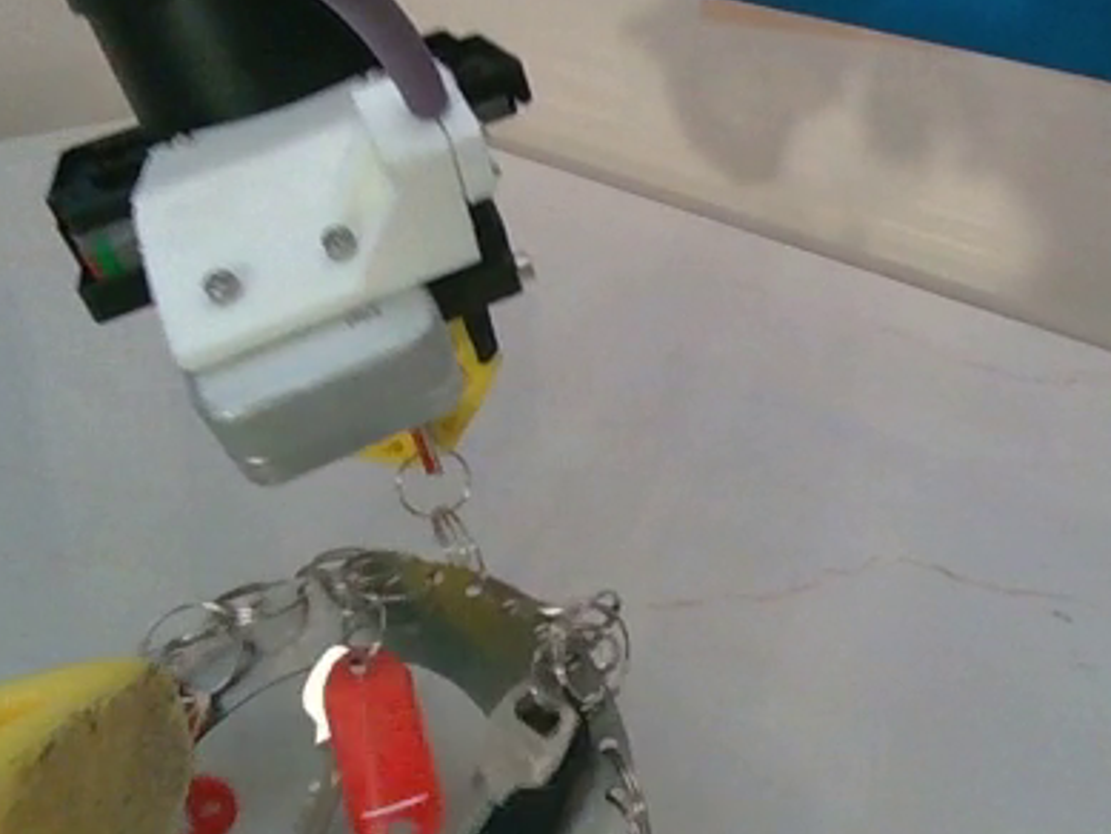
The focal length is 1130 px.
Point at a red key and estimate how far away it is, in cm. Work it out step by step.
Position in the image: (384, 764)
Edge pixels: (338, 765), (429, 742)
Apparent size = sqrt((429 - 338)**2 + (765 - 742)**2) = 94 px
Real size ~ 2.1 cm
Depth = focal length * real size / apparent size = 1130 * 2.1 / 94 = 25.2 cm
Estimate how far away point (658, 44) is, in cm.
72.3
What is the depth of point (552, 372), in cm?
50.7
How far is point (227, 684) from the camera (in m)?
0.272
